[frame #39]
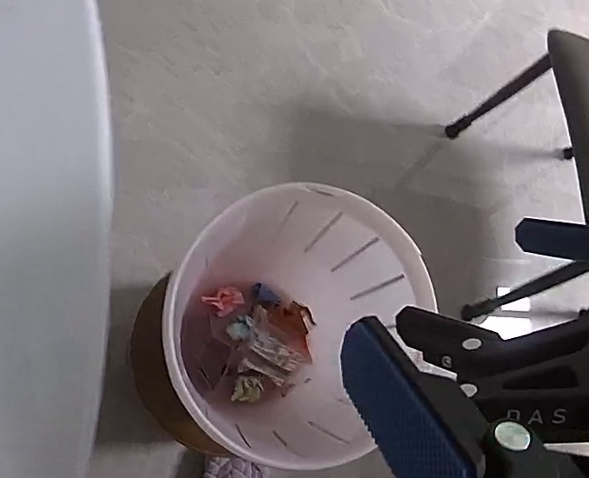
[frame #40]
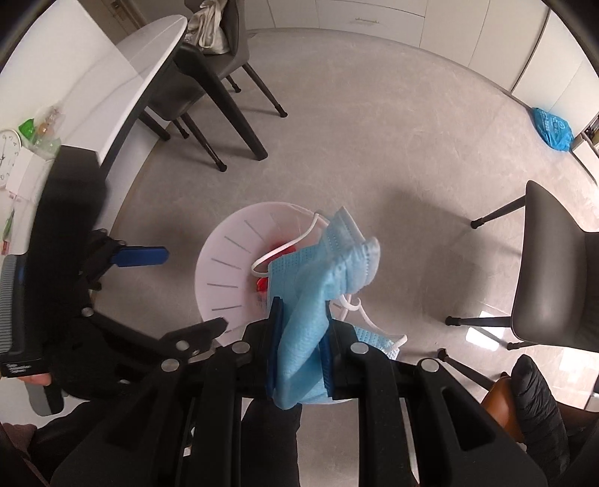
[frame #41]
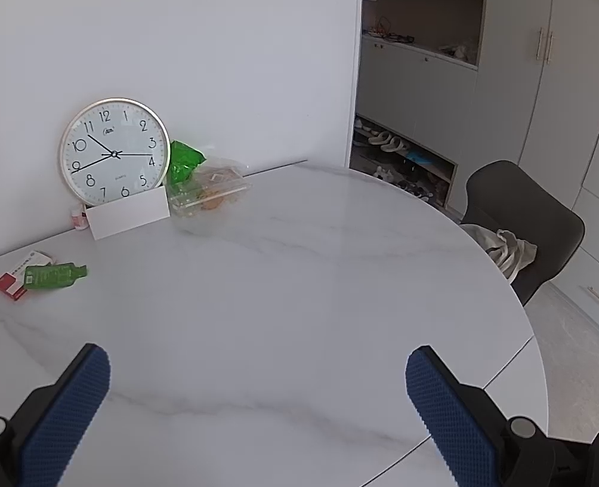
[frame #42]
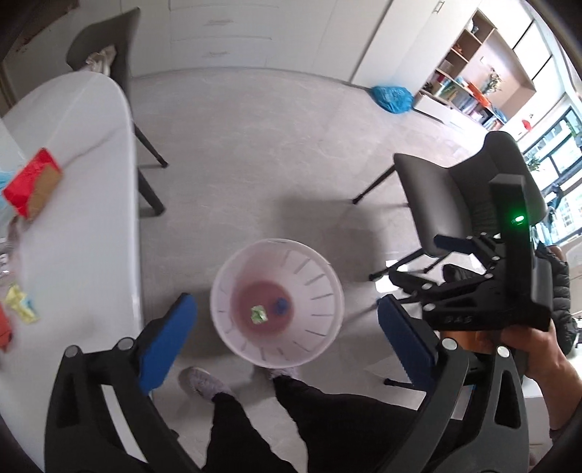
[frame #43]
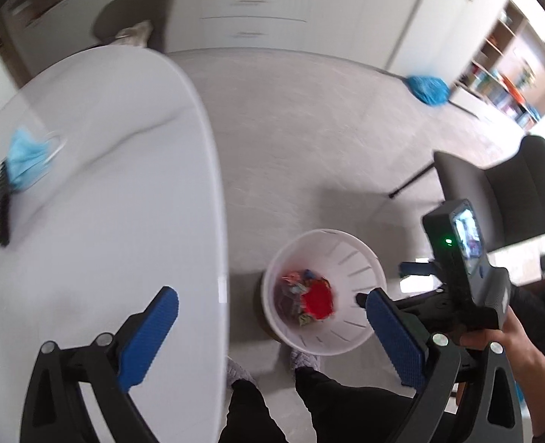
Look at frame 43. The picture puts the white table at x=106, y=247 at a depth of 19.8 cm.
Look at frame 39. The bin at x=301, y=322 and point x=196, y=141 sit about 50.1 cm from each other.
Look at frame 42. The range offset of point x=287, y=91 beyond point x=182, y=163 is 40.8 cm.
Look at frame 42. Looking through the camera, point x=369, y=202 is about 121.6 cm away.
